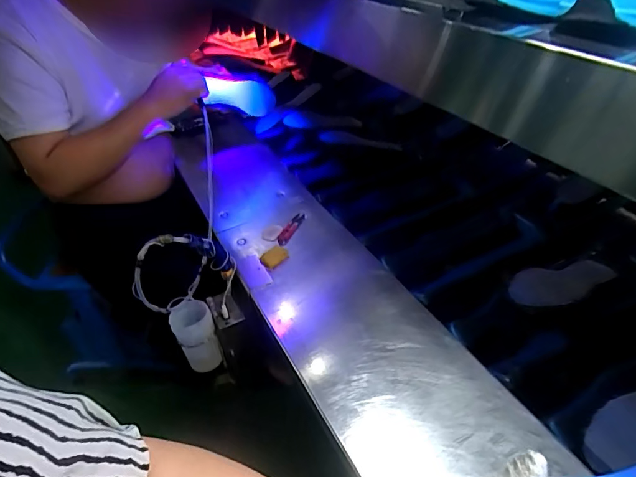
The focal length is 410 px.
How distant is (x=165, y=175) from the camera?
1.071 meters

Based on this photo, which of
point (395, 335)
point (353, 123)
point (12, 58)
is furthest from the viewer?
point (353, 123)

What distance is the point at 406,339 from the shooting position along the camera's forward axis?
24.81 inches

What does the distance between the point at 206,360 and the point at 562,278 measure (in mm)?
643

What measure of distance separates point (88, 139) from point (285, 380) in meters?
0.890

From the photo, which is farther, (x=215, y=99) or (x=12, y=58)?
(x=215, y=99)

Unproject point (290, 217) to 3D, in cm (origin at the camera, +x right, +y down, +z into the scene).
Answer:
(-6.0, -4.5, 87.5)

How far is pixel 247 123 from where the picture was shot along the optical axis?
1.320 meters

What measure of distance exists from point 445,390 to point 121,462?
1.419 feet

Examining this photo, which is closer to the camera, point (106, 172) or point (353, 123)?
point (106, 172)

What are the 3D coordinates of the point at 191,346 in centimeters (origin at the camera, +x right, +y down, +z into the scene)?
(-23.0, 19.7, 74.4)

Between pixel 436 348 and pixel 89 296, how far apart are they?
0.937m

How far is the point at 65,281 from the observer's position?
1070 millimetres

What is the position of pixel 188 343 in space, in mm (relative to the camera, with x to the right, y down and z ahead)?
(-235, 190, 737)

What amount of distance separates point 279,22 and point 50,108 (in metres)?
0.495

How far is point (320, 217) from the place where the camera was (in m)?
0.894

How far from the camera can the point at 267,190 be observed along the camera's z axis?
1003 mm

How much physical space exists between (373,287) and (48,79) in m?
0.717

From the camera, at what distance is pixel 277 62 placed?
1.910m

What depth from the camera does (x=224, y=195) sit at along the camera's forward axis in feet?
3.141

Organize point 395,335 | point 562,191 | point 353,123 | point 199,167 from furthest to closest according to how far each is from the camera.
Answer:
point 353,123 > point 199,167 > point 562,191 > point 395,335

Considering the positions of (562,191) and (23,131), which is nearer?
(23,131)

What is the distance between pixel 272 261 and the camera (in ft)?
2.516
